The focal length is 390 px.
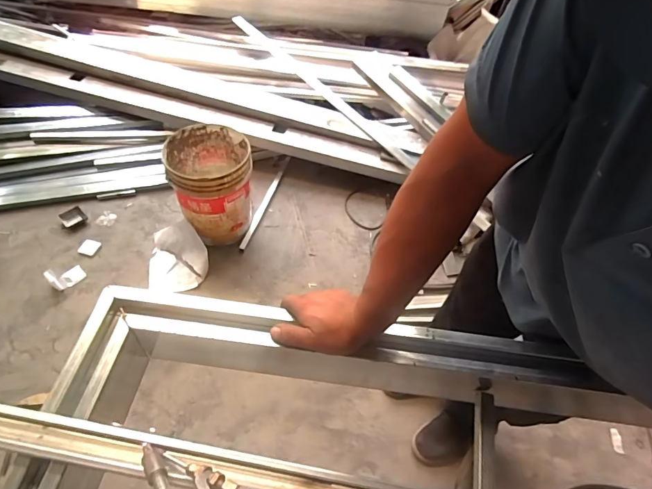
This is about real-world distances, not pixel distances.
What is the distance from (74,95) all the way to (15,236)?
2.678ft

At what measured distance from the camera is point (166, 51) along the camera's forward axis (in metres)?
2.201

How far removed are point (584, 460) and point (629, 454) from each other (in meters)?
0.142

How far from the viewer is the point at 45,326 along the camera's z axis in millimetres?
1344

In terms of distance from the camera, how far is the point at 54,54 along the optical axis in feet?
6.545

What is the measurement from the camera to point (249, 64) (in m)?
2.203

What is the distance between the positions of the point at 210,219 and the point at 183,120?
0.720 metres

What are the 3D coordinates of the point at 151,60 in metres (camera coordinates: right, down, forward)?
(-0.939, -0.990, 2.089)

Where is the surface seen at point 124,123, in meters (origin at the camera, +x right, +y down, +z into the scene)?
(-1.001, -0.601, 1.910)

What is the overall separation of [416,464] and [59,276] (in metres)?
1.428

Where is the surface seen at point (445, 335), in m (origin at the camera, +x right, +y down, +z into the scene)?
(0.161, 0.122, 0.527)

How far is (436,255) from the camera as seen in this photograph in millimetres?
417

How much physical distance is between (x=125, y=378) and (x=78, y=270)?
1116 mm

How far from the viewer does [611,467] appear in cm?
119.1

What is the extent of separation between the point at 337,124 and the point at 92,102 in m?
1.235

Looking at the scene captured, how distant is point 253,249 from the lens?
63.25 inches

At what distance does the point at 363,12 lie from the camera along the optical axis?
7.965 feet

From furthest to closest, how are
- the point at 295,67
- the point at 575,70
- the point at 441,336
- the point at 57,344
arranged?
1. the point at 295,67
2. the point at 57,344
3. the point at 441,336
4. the point at 575,70

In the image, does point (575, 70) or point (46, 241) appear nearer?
point (575, 70)

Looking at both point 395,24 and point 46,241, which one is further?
point 395,24

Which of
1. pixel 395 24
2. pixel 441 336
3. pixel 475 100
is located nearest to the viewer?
pixel 475 100

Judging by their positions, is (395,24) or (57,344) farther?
(395,24)

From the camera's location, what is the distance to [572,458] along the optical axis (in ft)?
3.952
